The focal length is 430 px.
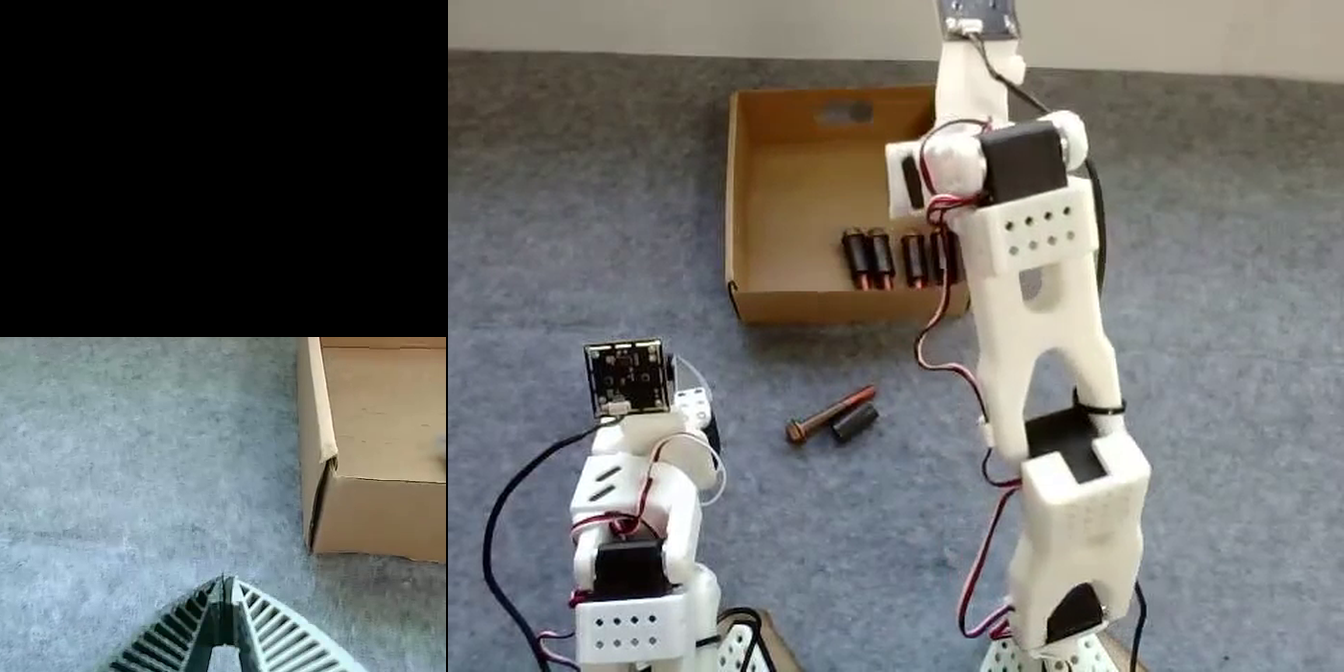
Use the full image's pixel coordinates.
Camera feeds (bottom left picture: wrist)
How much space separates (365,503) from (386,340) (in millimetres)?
187

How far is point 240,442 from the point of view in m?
0.26

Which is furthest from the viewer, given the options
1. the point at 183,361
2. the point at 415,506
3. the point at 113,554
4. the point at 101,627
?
the point at 183,361

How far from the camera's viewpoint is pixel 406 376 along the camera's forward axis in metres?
0.29

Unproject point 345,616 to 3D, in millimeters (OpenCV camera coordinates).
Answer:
(55, 50, 188)

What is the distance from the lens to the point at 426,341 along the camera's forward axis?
0.997 ft

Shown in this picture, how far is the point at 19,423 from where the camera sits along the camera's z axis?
11.12 inches

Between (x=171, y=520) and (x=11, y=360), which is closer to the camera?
(x=171, y=520)

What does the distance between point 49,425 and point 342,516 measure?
195 millimetres

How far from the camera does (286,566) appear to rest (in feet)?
0.68

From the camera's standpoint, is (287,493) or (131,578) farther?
(287,493)

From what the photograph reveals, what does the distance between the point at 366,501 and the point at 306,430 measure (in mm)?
62

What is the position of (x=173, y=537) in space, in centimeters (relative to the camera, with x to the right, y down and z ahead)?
(-2.5, 1.7, 22.1)

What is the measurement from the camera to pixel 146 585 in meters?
0.20

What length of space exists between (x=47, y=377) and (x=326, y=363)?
0.19 metres

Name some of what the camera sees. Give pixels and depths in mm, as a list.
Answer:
- box (419,525): 179 mm

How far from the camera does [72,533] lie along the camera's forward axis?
226 mm

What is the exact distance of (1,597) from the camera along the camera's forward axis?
0.672 feet
